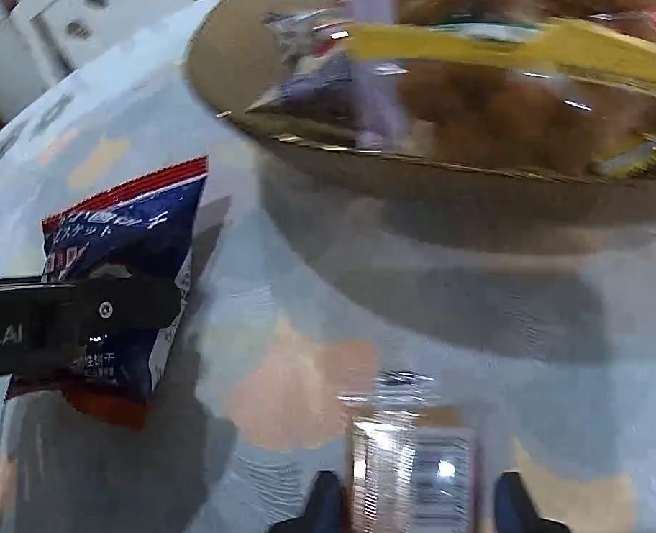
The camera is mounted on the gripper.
| farther item, pixel (69, 526) vs pixel (490, 462) | pixel (69, 526) |
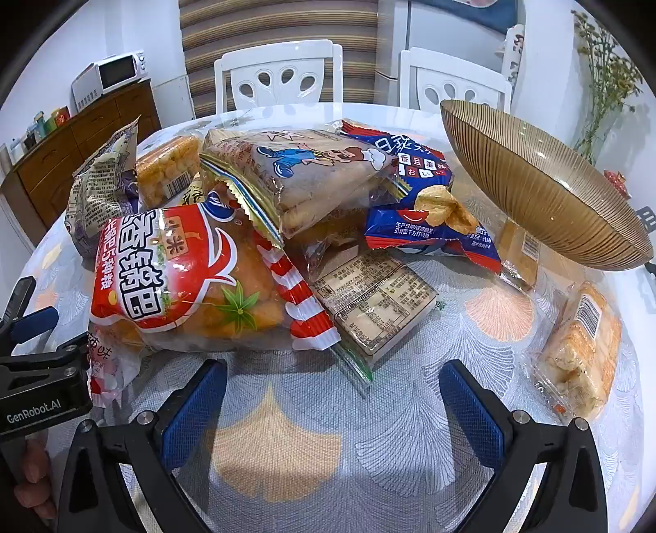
| farther item, pixel (160, 121) vs pixel (226, 416) | pixel (160, 121) |
